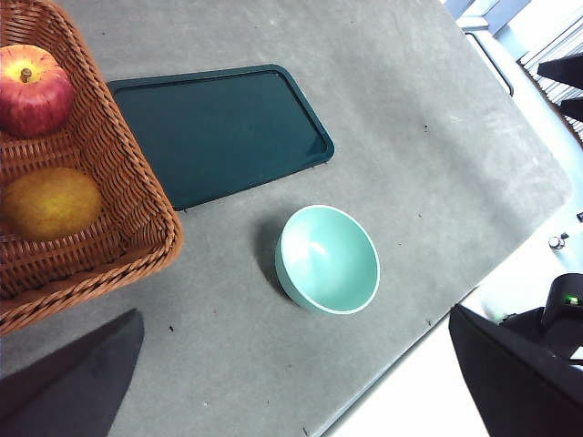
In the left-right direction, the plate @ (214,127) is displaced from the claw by 10.1 centimeters left.
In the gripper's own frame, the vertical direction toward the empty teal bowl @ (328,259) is down.
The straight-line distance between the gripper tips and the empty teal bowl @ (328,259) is 36.3 centimeters.
